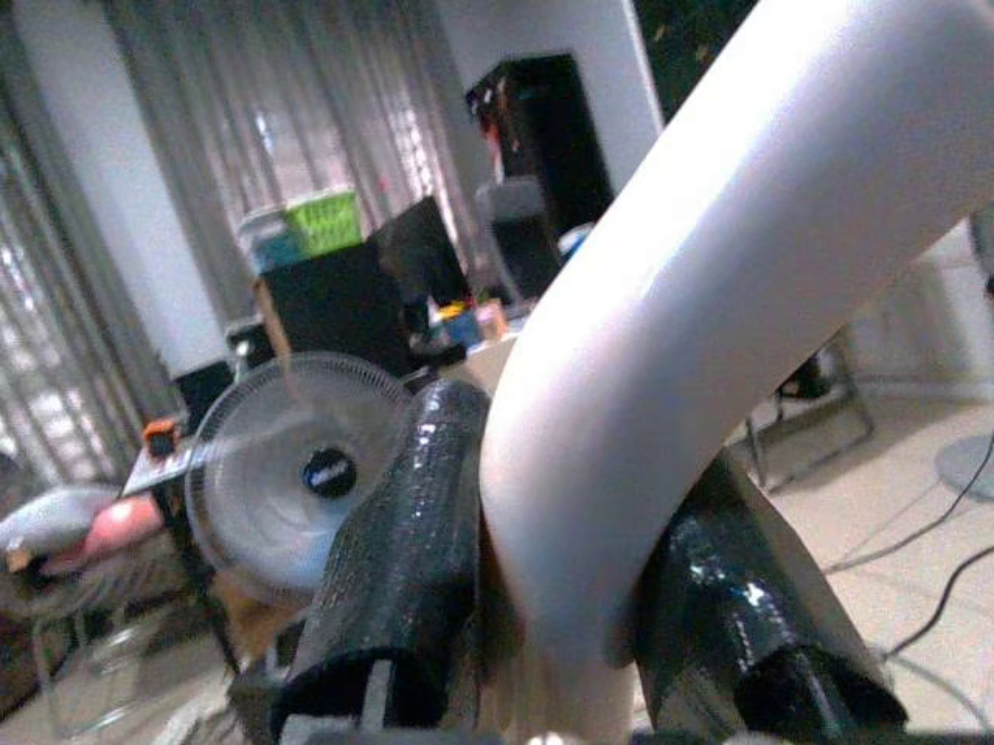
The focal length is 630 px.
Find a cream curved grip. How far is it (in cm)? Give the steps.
Position in the image: (609, 410)
Opposite edges: (611, 208), (802, 360)
Apparent span = sqrt((802 - 611)**2 + (360 - 208)**2) = 244 px
Real span ~ 2.4 cm
Distance from the camera = focal length * real span / apparent span = 630 * 2.4 / 244 = 6.2 cm
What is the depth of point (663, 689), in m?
0.06
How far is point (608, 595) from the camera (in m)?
0.06
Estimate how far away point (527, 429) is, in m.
0.06
